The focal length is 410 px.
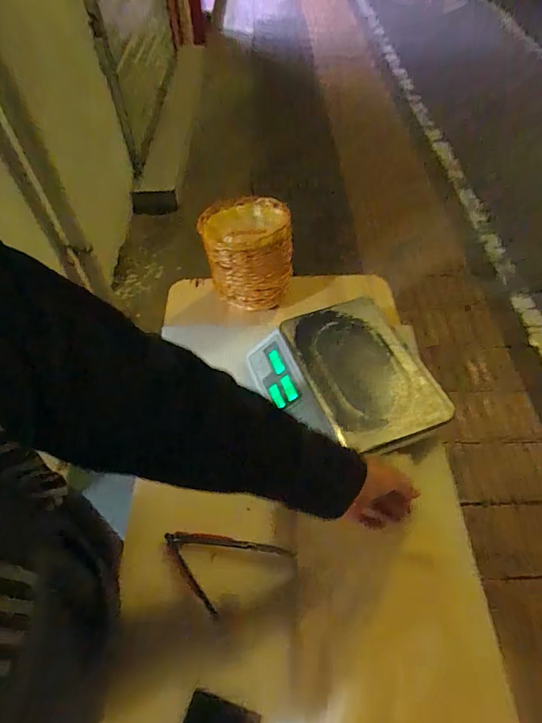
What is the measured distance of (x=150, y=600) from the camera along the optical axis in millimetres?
671

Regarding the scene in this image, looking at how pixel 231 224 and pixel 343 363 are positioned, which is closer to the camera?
pixel 343 363

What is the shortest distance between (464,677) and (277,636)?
0.962 feet

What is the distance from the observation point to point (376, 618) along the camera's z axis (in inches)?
24.60

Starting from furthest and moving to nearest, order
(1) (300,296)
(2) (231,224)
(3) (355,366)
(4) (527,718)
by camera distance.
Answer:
(4) (527,718) → (1) (300,296) → (2) (231,224) → (3) (355,366)

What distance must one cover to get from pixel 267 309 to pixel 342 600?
25.85 inches

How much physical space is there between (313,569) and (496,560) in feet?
3.760

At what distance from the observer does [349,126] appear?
0.743 meters

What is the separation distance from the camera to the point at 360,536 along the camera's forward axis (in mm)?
670

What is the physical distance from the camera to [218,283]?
3.266ft

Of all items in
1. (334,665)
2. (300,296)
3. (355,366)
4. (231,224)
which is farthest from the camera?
(300,296)

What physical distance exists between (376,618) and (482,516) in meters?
1.156

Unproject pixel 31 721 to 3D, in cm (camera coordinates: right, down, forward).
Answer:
(-19.4, 29.1, 33.2)

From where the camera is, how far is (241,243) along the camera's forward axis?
873mm

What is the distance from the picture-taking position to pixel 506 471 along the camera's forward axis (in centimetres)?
155.0

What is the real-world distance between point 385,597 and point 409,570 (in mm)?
57

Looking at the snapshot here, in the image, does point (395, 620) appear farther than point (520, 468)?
No

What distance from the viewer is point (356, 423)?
754 millimetres

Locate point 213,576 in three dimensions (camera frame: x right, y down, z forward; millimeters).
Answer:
(-97, 359, 687)

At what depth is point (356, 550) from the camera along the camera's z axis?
0.665 meters

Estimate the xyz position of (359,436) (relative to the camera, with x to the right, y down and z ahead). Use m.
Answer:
(0.159, 0.134, 0.739)

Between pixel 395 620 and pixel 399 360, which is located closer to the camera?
pixel 395 620

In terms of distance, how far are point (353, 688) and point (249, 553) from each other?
0.774 ft
